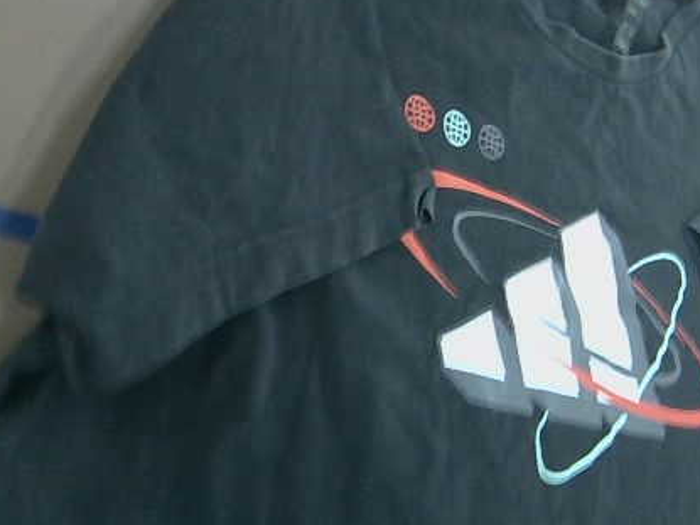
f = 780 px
### how far away is the spot at pixel (125, 41) from the spot at pixel (152, 416)
Report lengths in inches.
5 inches

### Which is farther away in this picture, the spot at pixel (324, 113) or the spot at pixel (651, 186)?
the spot at pixel (651, 186)

### Quick one: how much further out is the spot at pixel (527, 43) than the spot at pixel (358, 367) in inches?
3 inches

### As seen in the photo, which lies farther from the camera: the spot at pixel (125, 41) or the spot at pixel (398, 0)?
the spot at pixel (398, 0)

### depth from camera for the spot at pixel (152, 416)
Report lengths in inches.
11 inches

